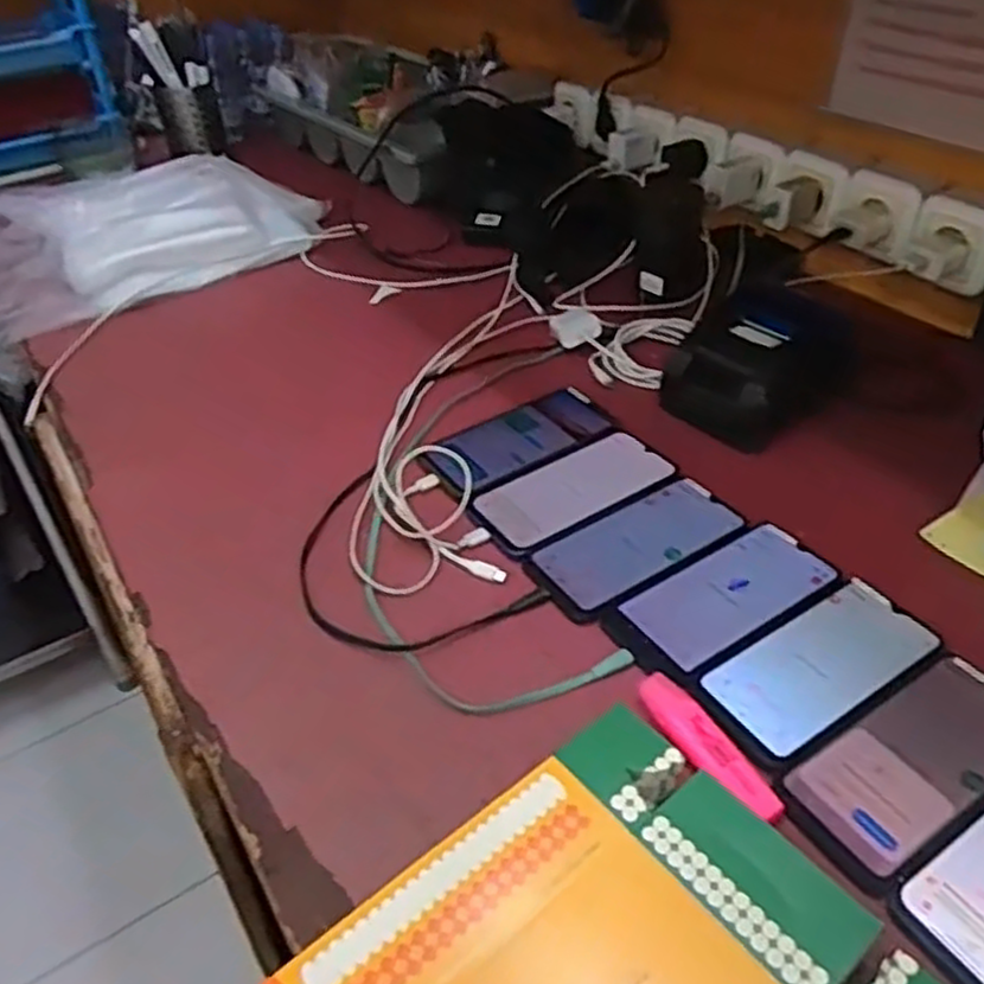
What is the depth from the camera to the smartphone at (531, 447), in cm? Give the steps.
Edges: (438, 478), (596, 405)
Real size across the view ≈ 15.2 cm
Size in pixels = √((596 - 438)² + (478 - 405)²) = 174 px
Focal length ≈ 850 px
Depth = focal length × real size / size in pixels = 850 × 15.2 / 174 = 74.3 cm
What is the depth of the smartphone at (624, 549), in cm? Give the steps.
Edges: (550, 591), (713, 497)
Real size across the view ≈ 14.1 cm
Size in pixels = √((713 - 550)² + (591 - 497)²) = 188 px
Depth = focal length × real size / size in pixels = 850 × 14.1 / 188 = 63.8 cm
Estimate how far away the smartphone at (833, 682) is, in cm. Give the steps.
Edges: (727, 727), (892, 607)
Real size across the view ≈ 12.9 cm
Size in pixels = √((892 - 727)² + (727 - 607)²) = 204 px
Depth = focal length × real size / size in pixels = 850 × 12.9 / 204 = 53.8 cm
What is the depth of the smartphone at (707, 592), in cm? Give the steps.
Edges: (633, 654), (800, 547)
Real size across the view ≈ 13.9 cm
Size in pixels = √((800 - 633)² + (654 - 547)²) = 198 px
Depth = focal length × real size / size in pixels = 850 × 13.9 / 198 = 59.7 cm
